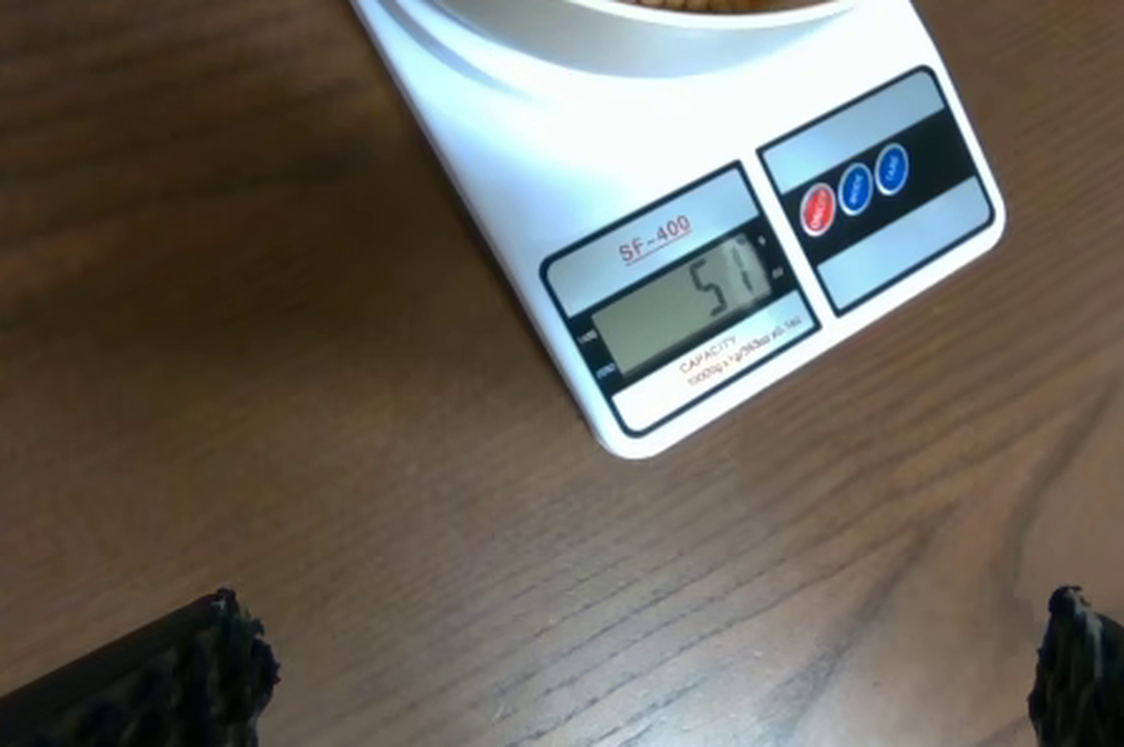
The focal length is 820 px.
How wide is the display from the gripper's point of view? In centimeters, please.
1.9

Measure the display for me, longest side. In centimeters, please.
5.1

